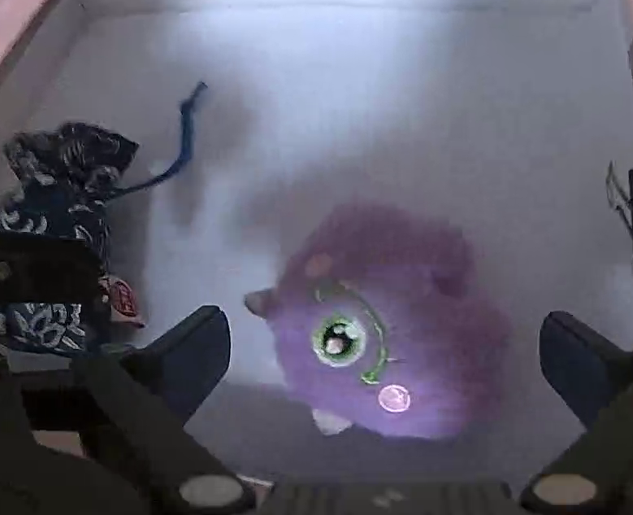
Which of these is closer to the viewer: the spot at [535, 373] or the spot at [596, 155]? The spot at [535, 373].
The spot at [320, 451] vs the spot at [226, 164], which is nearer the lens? The spot at [320, 451].
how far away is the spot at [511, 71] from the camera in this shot 24.1 centimeters.
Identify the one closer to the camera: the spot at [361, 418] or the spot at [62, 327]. The spot at [361, 418].
